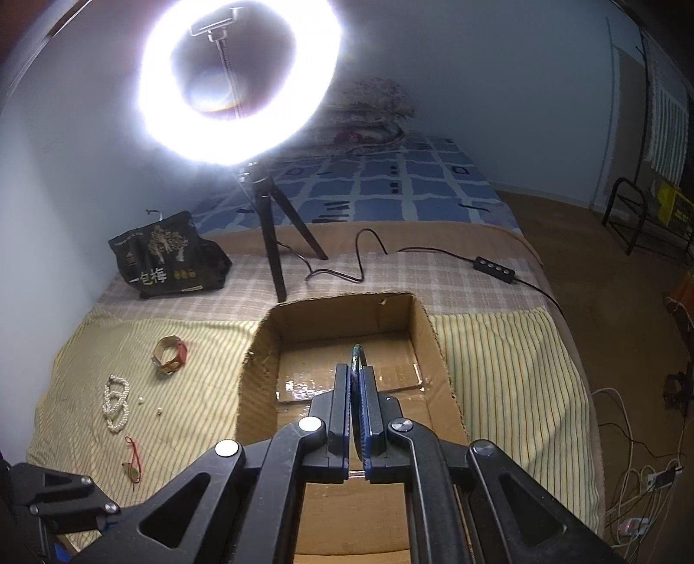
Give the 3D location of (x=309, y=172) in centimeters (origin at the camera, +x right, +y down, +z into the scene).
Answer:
(-14.1, -44.8, 84.6)

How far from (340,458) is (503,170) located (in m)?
1.783

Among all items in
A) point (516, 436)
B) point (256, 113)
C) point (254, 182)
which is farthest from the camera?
point (254, 182)

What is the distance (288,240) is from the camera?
50.4cm

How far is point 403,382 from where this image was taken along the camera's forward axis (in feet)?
0.874

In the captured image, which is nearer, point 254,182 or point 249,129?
point 249,129

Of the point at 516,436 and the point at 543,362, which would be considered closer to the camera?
the point at 516,436

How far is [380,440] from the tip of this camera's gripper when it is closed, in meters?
0.055

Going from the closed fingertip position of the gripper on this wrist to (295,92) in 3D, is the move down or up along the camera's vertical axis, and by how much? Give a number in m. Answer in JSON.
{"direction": "up", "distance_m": 0.264}

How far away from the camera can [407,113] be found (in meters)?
0.809

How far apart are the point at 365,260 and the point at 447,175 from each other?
21.62 inches

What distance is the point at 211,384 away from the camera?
0.294 metres

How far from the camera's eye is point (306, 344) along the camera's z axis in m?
0.316

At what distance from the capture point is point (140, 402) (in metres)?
0.272

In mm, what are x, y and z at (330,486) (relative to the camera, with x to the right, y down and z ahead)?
(-17, 166, 198)

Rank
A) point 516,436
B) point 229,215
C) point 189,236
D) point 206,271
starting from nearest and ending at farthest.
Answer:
1. point 516,436
2. point 189,236
3. point 206,271
4. point 229,215

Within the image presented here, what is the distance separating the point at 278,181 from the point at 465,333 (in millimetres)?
771

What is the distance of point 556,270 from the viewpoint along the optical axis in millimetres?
880

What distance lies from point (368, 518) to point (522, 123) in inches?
70.90

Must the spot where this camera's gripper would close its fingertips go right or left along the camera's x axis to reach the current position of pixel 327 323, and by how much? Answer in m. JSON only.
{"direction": "left", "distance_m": 0.026}

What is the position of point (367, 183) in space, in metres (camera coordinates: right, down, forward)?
(0.052, -0.348, 0.730)

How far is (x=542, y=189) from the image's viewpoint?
1.304m

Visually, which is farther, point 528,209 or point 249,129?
point 528,209

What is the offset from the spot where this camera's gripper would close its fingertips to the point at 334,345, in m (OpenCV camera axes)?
(-0.019, 0.015, 0.181)

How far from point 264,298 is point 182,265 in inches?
6.46

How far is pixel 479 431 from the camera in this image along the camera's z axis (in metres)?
0.220

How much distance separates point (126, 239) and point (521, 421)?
2.131 feet
